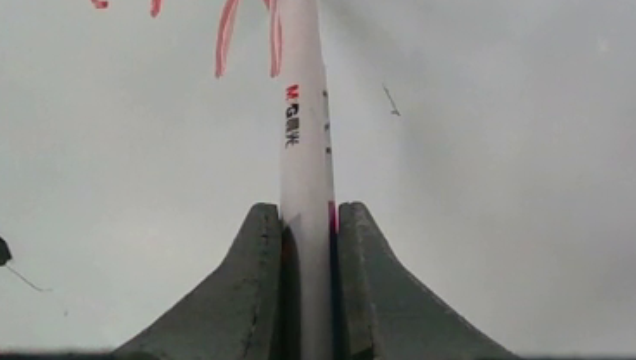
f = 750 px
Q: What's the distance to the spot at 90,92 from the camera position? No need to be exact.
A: 231 mm or so.
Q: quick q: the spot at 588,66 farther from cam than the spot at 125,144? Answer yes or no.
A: no
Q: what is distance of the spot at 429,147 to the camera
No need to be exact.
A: The depth is 209 mm.
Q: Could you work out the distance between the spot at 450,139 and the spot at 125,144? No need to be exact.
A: About 107 mm, straight-line.
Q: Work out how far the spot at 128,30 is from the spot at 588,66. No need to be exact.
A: About 124 mm, straight-line.
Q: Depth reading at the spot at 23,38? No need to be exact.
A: It's roughly 223 mm from the lens.
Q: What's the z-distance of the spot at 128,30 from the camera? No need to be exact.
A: It's about 209 mm away.
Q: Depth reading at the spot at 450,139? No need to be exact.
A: It's roughly 205 mm from the lens.
